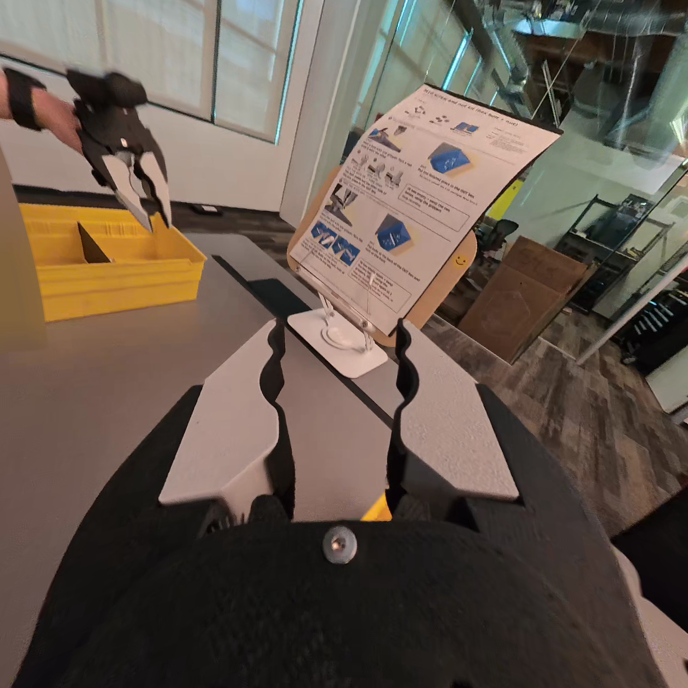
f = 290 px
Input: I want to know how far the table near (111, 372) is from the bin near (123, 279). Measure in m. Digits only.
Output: 0.16
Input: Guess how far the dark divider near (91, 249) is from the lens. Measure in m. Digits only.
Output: 0.55
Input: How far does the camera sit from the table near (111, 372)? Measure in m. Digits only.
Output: 0.42
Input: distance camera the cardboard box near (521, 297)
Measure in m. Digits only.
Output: 2.43
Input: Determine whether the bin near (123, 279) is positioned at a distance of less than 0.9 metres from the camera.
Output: yes
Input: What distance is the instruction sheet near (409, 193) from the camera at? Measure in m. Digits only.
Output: 0.50
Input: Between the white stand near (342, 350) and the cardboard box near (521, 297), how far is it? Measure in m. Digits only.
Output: 2.35
